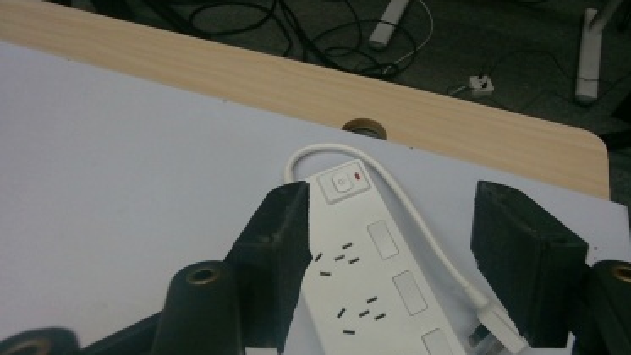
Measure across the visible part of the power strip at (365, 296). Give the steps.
Real size ≈ 8.3 cm
Opposite edges: (313, 320), (421, 271)
Apparent size = √((421 - 313)² + (320 - 271)²) = 119 px
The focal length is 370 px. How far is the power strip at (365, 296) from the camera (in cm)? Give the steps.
Distance from the camera = focal length × real size / apparent size = 370 × 8.3 / 119 = 25.8 cm
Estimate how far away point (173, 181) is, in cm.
33.5
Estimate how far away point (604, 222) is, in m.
0.31
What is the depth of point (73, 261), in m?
0.30
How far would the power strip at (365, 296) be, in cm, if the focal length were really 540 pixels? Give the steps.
Distance from the camera = focal length × real size / apparent size = 540 × 8.3 / 119 = 37.7 cm
